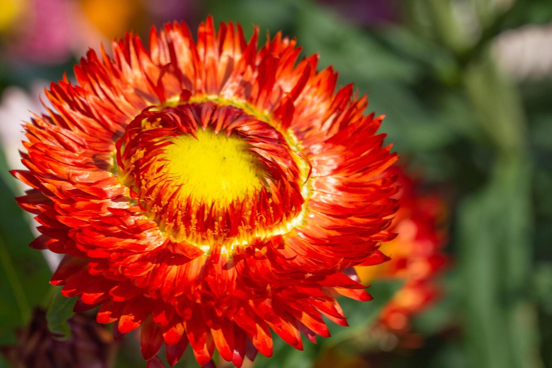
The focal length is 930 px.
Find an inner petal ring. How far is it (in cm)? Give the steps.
Location: (212, 175)
Edge pixels: (116, 145), (303, 203)
Apparent size = sqrt((303 - 116)^2 + (203 - 145)^2) = 196 px
True size ≈ 2.8 cm
Depth = focal length * true size / apparent size = 930 * 2.8 / 196 = 13.3 cm
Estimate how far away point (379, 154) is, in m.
0.13
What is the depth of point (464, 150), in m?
0.24
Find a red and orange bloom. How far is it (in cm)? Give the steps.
Location: (410, 255)
Edge pixels: (405, 341), (413, 181)
Apparent size = sqrt((413 - 405)^2 + (341 - 181)^2) = 160 px
True size ≈ 3.6 cm
Depth = focal length * true size / apparent size = 930 * 3.6 / 160 = 20.9 cm
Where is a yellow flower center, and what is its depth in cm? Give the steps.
Location: (214, 167)
Edge pixels: (165, 154), (263, 180)
Apparent size = sqrt((263 - 165)^2 + (180 - 154)^2) = 101 px
True size ≈ 1.5 cm
Depth = focal length * true size / apparent size = 930 * 1.5 / 101 = 13.8 cm
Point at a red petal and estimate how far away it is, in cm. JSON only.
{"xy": [150, 338], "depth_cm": 12.0}
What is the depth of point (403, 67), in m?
0.23
